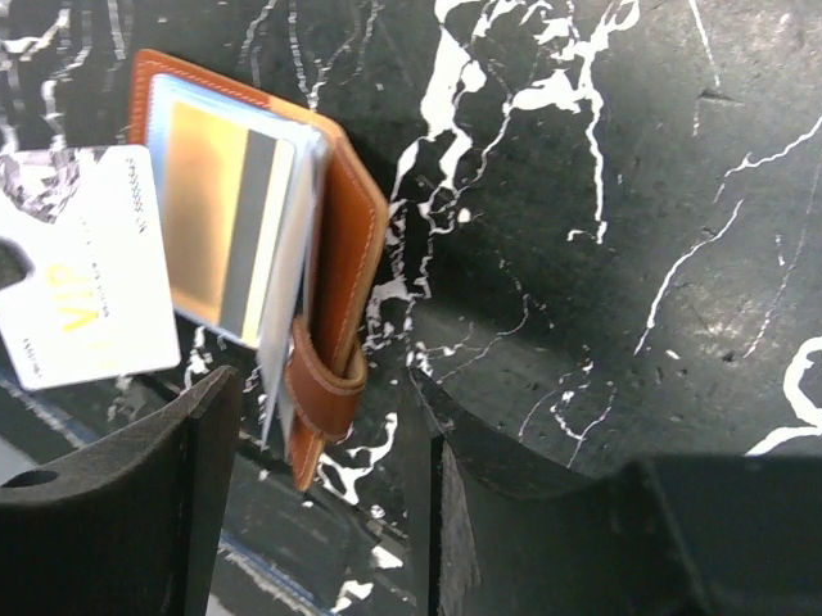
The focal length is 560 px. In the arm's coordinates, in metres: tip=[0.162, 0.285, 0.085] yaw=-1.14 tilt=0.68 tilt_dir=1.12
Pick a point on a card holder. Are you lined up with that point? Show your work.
Card holder: pixel (326, 365)
Going straight down, the gripper lands at: (315, 379)
Gap right in the picture ≈ 0.000 m
Gap up in the picture ≈ 0.001 m
Picture right, in the arm's axes = (cos(yaw), sin(yaw)) = (cos(-1.14), sin(-1.14)) = (0.418, -0.909)
Picture up, in the arm's axes = (-sin(yaw), cos(yaw)) = (0.909, 0.418)
Move = gap right × picture right + gap up × picture up = 0.000 × (0.418, -0.909) + 0.001 × (0.909, 0.418) = (0.001, 0.000) m
New position = tip + move = (0.162, 0.285) + (0.001, 0.000) = (0.163, 0.285) m
Distance to move = √(0.001² + 0.000²) = 0.001 m
Lined up (within 0.02 m)? 0.001 < 0.02, so yes
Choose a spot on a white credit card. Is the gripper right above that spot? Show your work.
White credit card: pixel (62, 202)
Going straight down, the gripper lands at: (315, 379)
Gap right in the picture ≈ -0.075 m
Gap up in the picture ≈ 0.043 m
Picture right, in the arm's axes = (cos(yaw), sin(yaw)) = (cos(-1.14), sin(-1.14)) = (0.418, -0.909)
Picture up, in the arm's axes = (-sin(yaw), cos(yaw)) = (0.909, 0.418)
Move = gap right × picture right + gap up × picture up = -0.075 × (0.418, -0.909) + 0.043 × (0.909, 0.418) = (0.008, 0.086) m
New position = tip + move = (0.162, 0.285) + (0.008, 0.086) = (0.170, 0.371) m
Distance to move = √(0.008² + 0.086²) = 0.086 m
Lined up (within 0.02 m)? 0.086 ≥ 0.02, so no
